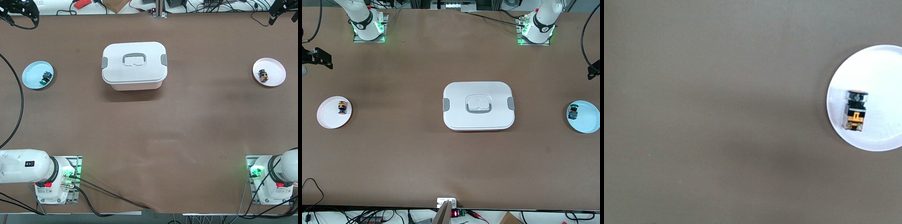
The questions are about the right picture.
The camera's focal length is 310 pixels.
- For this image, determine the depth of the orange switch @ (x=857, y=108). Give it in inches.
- 20.3 in
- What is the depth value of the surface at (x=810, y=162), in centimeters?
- 58.1 cm
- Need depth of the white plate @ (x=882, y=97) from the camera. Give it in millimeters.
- 535 mm
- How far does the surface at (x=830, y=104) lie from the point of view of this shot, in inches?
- 21.5 in
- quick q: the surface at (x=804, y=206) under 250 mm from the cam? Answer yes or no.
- no
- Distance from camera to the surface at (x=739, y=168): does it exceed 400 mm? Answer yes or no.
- yes
